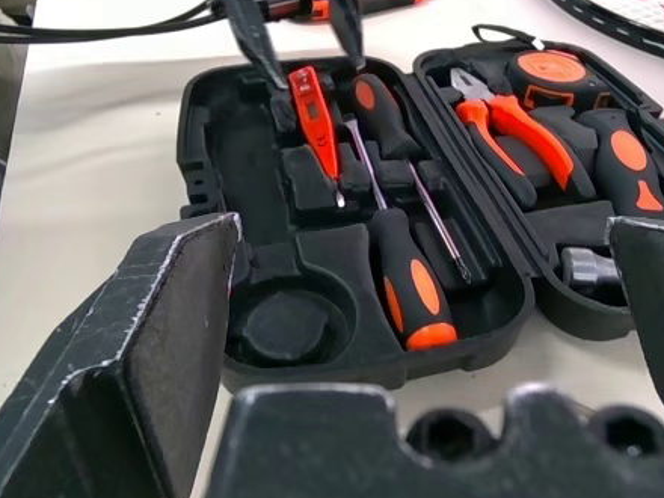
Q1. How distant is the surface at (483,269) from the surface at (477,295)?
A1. About 12mm.

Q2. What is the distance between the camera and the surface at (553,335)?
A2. About 268mm.

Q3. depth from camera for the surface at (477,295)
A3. About 274mm.

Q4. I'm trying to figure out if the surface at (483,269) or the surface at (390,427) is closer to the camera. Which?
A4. The surface at (390,427).

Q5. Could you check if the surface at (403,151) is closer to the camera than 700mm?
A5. Yes.

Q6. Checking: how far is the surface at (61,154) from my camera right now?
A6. About 362mm.

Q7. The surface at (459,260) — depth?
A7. About 277mm.

